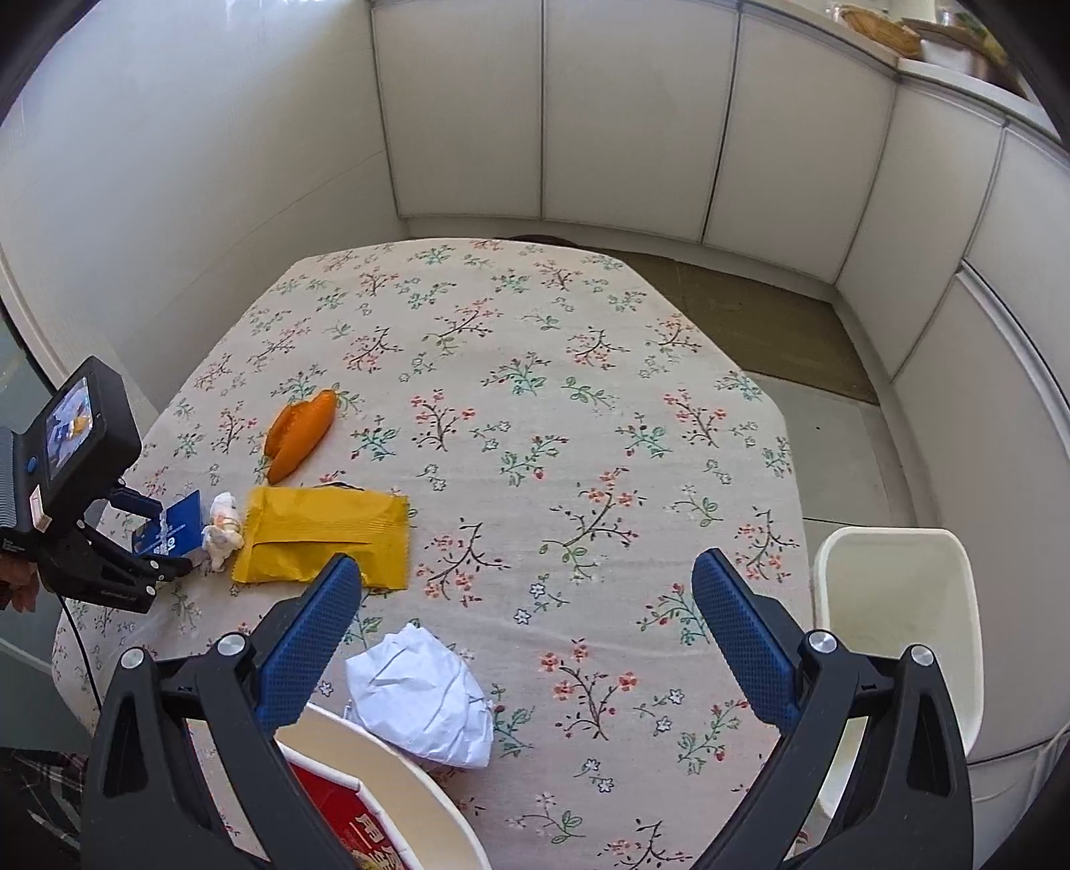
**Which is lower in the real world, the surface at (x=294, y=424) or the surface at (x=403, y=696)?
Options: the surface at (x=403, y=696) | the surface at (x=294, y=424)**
the surface at (x=294, y=424)

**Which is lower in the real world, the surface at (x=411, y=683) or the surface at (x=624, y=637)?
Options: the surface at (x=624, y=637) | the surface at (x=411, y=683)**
the surface at (x=624, y=637)

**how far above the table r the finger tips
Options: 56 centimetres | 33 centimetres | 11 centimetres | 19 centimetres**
11 centimetres

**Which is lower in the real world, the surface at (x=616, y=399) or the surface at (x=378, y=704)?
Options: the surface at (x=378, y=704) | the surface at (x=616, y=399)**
the surface at (x=616, y=399)

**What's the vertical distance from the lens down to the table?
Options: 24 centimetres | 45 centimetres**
24 centimetres

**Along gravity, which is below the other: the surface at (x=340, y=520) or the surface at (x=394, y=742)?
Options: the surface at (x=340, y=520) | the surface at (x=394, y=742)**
the surface at (x=340, y=520)

